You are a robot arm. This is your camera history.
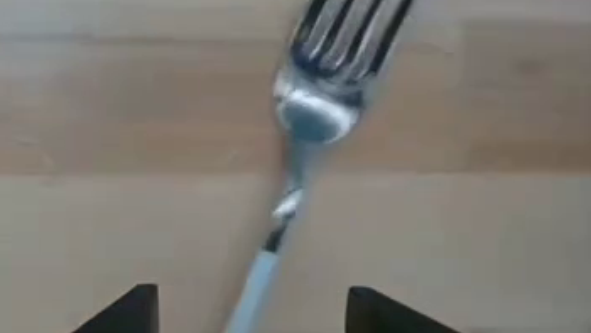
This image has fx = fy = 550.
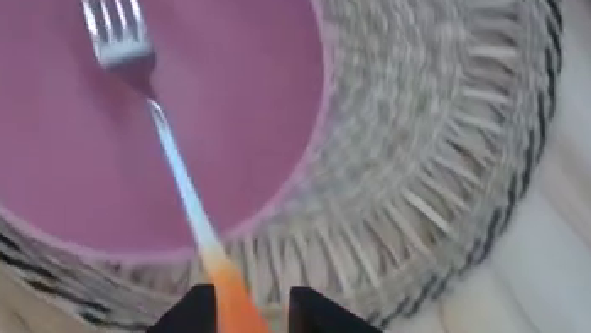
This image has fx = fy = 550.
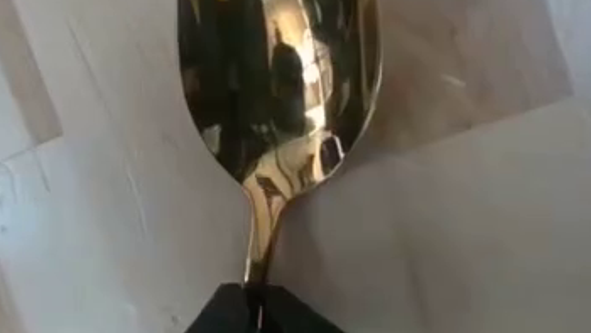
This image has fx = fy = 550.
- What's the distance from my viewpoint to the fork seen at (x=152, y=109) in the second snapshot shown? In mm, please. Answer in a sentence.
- The depth of the fork seen at (x=152, y=109) in the second snapshot shown is 258 mm.
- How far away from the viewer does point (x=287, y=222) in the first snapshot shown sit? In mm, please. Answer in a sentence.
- The camera depth at point (x=287, y=222) in the first snapshot shown is 148 mm.
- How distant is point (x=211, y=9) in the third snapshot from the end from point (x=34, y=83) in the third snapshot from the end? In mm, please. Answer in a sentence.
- The distance of point (x=34, y=83) in the third snapshot from the end from point (x=211, y=9) in the third snapshot from the end is about 50 mm.
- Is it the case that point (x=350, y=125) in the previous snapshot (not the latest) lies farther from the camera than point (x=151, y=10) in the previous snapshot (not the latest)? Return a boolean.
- true
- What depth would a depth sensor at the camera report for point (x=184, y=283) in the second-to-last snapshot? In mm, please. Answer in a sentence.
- The distance between the lens and point (x=184, y=283) in the second-to-last snapshot is 262 mm.
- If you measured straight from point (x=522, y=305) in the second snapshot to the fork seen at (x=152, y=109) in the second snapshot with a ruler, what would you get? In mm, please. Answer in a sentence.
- Taking depth into account, point (x=522, y=305) in the second snapshot and the fork seen at (x=152, y=109) in the second snapshot are 242 mm apart.
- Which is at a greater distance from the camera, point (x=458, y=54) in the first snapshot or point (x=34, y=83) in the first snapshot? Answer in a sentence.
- In terms of distance to the camera, between point (x=458, y=54) in the first snapshot and point (x=34, y=83) in the first snapshot the larger belongs to point (x=458, y=54) in the first snapshot.
